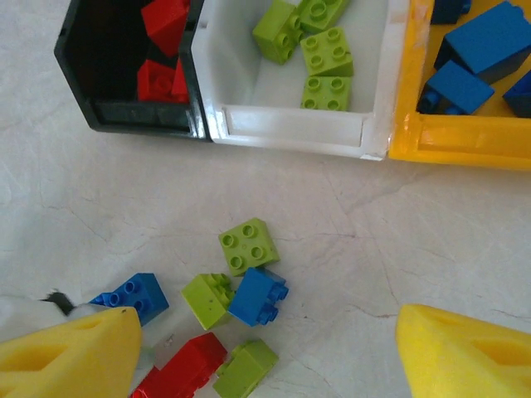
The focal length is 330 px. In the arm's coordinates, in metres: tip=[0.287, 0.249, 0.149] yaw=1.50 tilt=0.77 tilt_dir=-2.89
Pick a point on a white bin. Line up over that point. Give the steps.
White bin: at (290, 133)
Where the gripper would land: (326, 302)
Offset right in the image: about -0.012 m
Offset up in the image: about 0.107 m
Image right, in the arm's axes = (cos(yaw), sin(yaw)) = (cos(1.50), sin(1.50)) = (0.071, 0.997)
Image up, in the arm's axes = (-sin(yaw), cos(yaw)) = (-0.997, 0.071)
Move = offset right * image right + offset up * image up = -0.012 * (0.071, 0.997) + 0.107 * (-0.997, 0.071) = (-0.108, -0.004) m
Goal = tip + move = (0.287, 0.249) + (-0.108, -0.004) = (0.179, 0.245) m
Length of the move = sqrt((-0.108)^2 + (-0.004)^2) = 0.108 m
Lined up before the move (within 0.02 m)? 0.108 >= 0.02, so no
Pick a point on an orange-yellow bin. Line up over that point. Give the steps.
Orange-yellow bin: at (465, 137)
Where the gripper would land: (326, 302)
Offset right in the image: about 0.085 m
Offset up in the image: about 0.087 m
Image right, in the arm's axes = (cos(yaw), sin(yaw)) = (cos(1.50), sin(1.50)) = (0.071, 0.997)
Image up, in the arm's axes = (-sin(yaw), cos(yaw)) = (-0.997, 0.071)
Move = offset right * image right + offset up * image up = 0.085 * (0.071, 0.997) + 0.087 * (-0.997, 0.071) = (-0.081, 0.091) m
Goal = tip + move = (0.287, 0.249) + (-0.081, 0.091) = (0.206, 0.340) m
Length of the move = sqrt((-0.081)^2 + 0.091^2) = 0.122 m
Lined up before the move (within 0.02 m)? 0.122 >= 0.02, so no
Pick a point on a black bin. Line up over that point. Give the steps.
Black bin: at (124, 116)
Where the gripper would land: (326, 302)
Offset right in the image: about -0.146 m
Offset up in the image: about 0.144 m
Image right, in the arm's axes = (cos(yaw), sin(yaw)) = (cos(1.50), sin(1.50)) = (0.071, 0.997)
Image up, in the arm's axes = (-sin(yaw), cos(yaw)) = (-0.997, 0.071)
Move = offset right * image right + offset up * image up = -0.146 * (0.071, 0.997) + 0.144 * (-0.997, 0.071) = (-0.154, -0.135) m
Goal = tip + move = (0.287, 0.249) + (-0.154, -0.135) = (0.133, 0.114) m
Length of the move = sqrt((-0.154)^2 + (-0.135)^2) = 0.205 m
Lined up before the move (within 0.02 m)? 0.205 >= 0.02, so no
